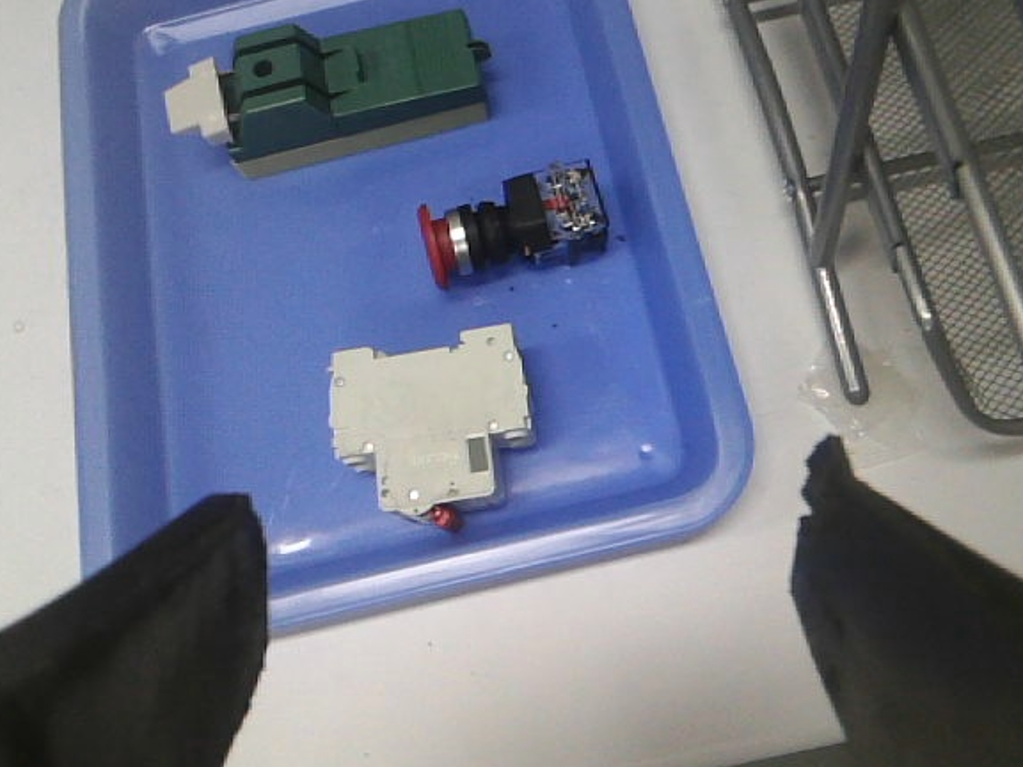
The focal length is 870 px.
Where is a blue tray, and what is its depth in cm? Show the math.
Location: (217, 284)
Edges: (72, 298), (704, 271)
Size in pixels = √((704 - 72)² + (298 - 271)²) = 633 px
Real size ≈ 26.5 cm
Distance from the camera = focal length · real size / size in pixels = 870 · 26.5 / 633 = 36.4 cm
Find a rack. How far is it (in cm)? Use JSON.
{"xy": [991, 213], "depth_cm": 23.9}
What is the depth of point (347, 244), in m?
0.398
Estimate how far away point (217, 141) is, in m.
0.382
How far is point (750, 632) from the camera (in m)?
0.334
